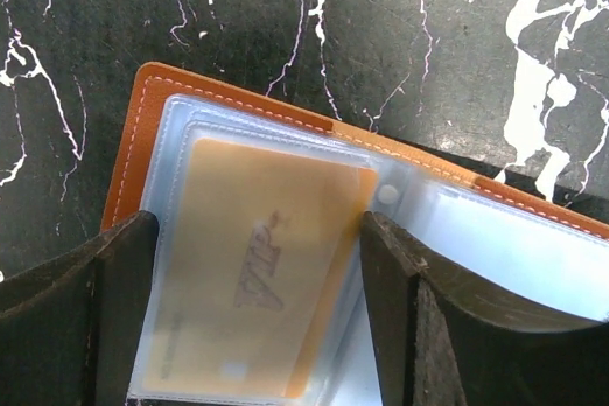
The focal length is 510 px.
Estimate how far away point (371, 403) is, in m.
0.16
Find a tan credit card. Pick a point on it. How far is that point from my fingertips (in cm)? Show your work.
Where the fingertips would meet: pixel (255, 223), depth ≈ 14.9 cm
Tan credit card: pixel (272, 204), depth ≈ 14.1 cm
Forward = object depth − fingertip depth = 14.1 − 14.9 = -0.8 cm
Right of the fingertips ≈ 0.5 cm
Down from the fingertips ≈ -0.6 cm
Total distance = √(forward² + right² + down²) = √((-0.8)² + 0.5² + (-0.6)²) = 1.1 cm
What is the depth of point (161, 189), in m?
0.14
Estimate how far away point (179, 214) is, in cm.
13.9
